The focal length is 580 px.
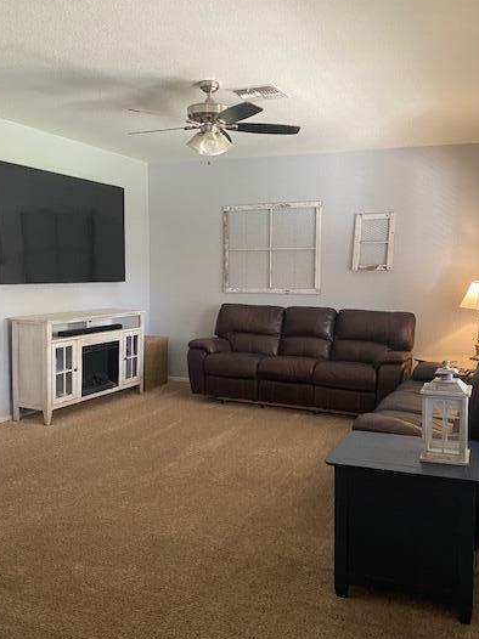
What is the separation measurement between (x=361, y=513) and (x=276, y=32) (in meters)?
2.33

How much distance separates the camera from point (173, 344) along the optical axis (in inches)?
265

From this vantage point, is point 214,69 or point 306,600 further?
point 214,69

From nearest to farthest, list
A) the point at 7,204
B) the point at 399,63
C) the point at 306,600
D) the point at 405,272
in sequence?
1. the point at 306,600
2. the point at 399,63
3. the point at 7,204
4. the point at 405,272

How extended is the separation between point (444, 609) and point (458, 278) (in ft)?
12.4

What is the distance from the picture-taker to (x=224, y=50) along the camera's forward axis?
125 inches

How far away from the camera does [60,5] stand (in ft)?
8.85

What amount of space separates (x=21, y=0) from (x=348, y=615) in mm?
2951

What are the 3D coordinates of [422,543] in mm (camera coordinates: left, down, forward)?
(-687, 842, 2136)

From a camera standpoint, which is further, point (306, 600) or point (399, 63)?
point (399, 63)

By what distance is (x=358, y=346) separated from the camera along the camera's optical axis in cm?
543

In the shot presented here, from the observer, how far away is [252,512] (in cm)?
309

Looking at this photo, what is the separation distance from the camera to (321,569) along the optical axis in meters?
2.50

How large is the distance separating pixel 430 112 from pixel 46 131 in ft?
10.7

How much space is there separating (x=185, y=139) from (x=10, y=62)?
6.68 feet

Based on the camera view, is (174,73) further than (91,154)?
No

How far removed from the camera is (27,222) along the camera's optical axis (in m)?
4.95

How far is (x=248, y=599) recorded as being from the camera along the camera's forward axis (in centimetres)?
228

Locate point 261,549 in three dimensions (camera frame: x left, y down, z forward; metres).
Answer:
(-0.11, 1.08, 2.68)

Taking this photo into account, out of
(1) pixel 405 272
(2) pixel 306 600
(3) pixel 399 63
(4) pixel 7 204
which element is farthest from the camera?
(1) pixel 405 272

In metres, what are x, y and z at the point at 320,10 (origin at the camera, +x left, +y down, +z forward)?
(-0.37, -1.43, 2.69)

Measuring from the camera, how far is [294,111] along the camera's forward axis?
14.3 feet

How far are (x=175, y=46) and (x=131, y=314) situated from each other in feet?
10.2
